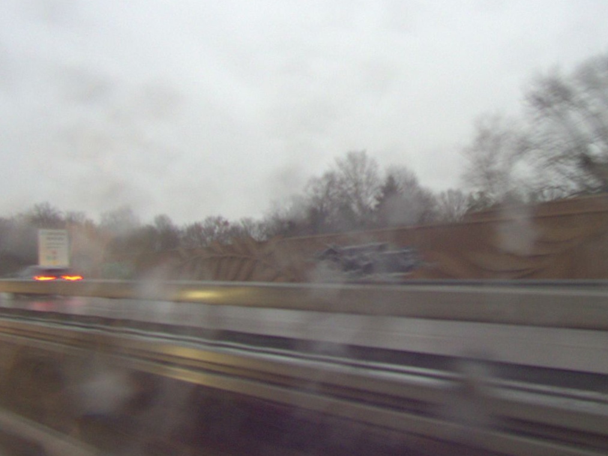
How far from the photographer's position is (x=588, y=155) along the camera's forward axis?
124 ft

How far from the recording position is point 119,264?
65717mm

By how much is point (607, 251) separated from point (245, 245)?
25969 millimetres

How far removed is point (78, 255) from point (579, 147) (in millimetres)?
41543

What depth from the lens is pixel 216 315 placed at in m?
5.30

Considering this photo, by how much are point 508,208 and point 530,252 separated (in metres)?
19.0

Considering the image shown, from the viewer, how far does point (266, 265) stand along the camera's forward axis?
37875mm

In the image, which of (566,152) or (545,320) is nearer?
(545,320)

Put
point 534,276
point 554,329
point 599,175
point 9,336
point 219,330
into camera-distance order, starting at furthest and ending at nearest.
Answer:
point 599,175 > point 534,276 > point 219,330 > point 9,336 > point 554,329

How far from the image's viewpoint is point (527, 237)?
2114cm

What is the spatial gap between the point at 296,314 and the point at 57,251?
5356cm

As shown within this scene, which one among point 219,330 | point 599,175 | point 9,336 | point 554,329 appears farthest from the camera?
point 599,175

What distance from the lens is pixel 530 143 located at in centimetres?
3828

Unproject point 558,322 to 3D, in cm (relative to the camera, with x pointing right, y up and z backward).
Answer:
(130, -47, -291)

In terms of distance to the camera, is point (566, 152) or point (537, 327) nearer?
point (537, 327)

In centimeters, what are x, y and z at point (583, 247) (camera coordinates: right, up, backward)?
(937, -63, -1924)

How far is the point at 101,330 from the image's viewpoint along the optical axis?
730cm

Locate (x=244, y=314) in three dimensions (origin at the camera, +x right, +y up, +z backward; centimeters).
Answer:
(-47, -69, -490)

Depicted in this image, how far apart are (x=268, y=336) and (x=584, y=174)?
33.6 metres

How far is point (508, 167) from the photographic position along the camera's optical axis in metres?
45.4

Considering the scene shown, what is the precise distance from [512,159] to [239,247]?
854 inches

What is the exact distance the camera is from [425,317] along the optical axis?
138 inches

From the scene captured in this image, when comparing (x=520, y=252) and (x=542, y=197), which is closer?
(x=520, y=252)
